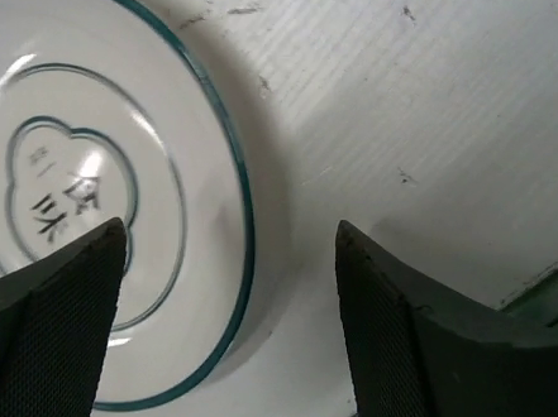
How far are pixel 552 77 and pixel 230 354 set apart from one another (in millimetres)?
148

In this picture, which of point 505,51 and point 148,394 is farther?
point 148,394

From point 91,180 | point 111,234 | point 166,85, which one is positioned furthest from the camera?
point 91,180

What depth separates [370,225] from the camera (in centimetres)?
16.8

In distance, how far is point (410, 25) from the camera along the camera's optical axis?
147 millimetres

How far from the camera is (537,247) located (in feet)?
0.498

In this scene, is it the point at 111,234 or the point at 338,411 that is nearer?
the point at 111,234

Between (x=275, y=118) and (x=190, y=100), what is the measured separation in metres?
0.033

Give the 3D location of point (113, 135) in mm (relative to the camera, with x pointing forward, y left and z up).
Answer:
(193, 66, 29)

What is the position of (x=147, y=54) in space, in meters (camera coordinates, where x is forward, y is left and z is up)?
(0.178, 0.049, 0.057)

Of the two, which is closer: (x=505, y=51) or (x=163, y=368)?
(x=505, y=51)

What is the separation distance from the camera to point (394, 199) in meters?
0.162

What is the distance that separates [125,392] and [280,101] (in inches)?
6.00

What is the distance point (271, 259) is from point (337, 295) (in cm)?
2.7

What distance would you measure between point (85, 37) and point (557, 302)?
0.616 ft

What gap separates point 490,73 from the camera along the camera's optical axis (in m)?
0.143

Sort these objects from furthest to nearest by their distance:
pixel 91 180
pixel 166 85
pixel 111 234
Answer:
pixel 91 180 > pixel 166 85 > pixel 111 234

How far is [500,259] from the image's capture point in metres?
0.156

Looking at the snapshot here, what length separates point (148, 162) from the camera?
19.0 centimetres

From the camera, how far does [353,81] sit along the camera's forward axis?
0.156 meters

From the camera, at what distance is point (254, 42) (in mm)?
164

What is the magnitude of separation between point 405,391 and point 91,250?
0.252 ft

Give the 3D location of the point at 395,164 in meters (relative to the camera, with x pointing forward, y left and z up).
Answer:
(0.159, -0.037, 0.014)
